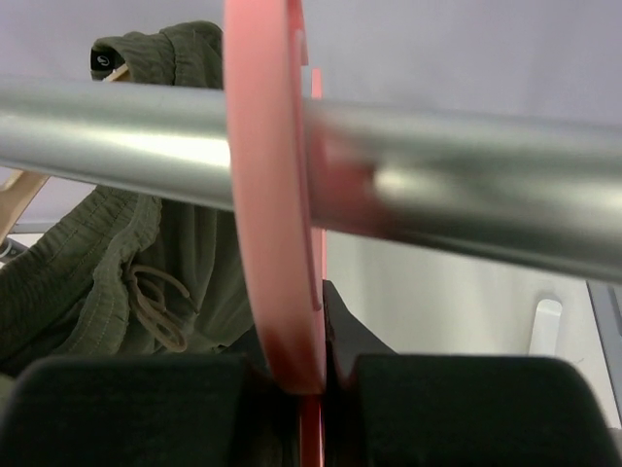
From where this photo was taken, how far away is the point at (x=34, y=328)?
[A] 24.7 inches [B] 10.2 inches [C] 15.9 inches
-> [B] 10.2 inches
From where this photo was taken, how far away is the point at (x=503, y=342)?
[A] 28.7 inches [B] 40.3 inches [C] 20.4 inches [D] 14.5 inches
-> [C] 20.4 inches
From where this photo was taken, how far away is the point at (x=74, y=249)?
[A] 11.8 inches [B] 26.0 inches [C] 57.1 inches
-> [A] 11.8 inches
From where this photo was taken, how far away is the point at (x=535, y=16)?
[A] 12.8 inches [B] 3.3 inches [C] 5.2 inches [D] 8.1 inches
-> [A] 12.8 inches
